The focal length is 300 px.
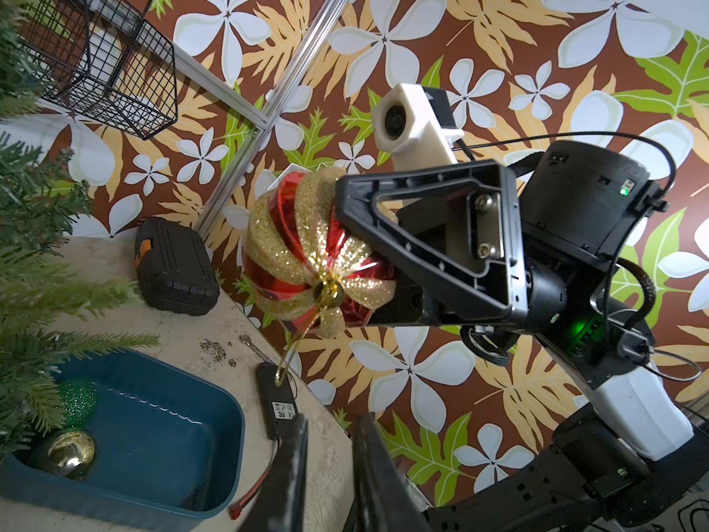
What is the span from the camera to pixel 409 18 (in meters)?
0.676

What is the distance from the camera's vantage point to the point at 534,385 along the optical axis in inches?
24.78

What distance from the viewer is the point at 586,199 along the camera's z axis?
19.0 cm

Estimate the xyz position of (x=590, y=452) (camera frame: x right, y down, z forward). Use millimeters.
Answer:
(275, 205, 375)

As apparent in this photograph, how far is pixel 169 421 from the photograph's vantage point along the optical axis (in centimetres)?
41.2

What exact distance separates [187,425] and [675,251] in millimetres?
852

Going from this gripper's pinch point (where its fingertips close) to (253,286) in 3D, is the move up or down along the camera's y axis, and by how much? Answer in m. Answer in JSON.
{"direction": "up", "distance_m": 0.041}

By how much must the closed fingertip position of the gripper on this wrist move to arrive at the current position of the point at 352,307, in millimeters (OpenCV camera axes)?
(7, -33, 29)

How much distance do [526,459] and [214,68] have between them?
980 mm

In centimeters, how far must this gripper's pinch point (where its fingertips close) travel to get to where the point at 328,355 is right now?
68.8

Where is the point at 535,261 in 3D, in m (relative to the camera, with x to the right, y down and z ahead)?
(0.124, -0.003, 0.216)

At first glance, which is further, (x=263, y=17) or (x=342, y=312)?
(x=263, y=17)

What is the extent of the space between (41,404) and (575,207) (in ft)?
1.185

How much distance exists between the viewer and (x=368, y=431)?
8.5 cm

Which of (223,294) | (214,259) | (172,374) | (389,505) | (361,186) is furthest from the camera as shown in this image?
(214,259)

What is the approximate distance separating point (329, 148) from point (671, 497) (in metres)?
0.748

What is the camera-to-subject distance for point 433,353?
684 mm

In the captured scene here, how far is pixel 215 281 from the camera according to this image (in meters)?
0.637

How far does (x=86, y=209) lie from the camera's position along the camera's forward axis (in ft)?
0.633

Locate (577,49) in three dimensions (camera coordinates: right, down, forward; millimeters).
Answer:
(414, -380, 589)

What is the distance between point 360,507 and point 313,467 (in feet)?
1.837

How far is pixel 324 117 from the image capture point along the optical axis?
0.742 meters

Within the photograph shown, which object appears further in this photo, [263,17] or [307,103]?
[307,103]

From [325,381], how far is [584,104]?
2.547ft

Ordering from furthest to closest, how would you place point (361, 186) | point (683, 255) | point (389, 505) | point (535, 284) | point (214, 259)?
point (214, 259) > point (683, 255) > point (535, 284) > point (361, 186) > point (389, 505)

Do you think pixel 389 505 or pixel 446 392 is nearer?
pixel 389 505

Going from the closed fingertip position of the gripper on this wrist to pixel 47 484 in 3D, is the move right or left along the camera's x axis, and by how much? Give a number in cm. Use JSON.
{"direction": "left", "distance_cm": 26.7}
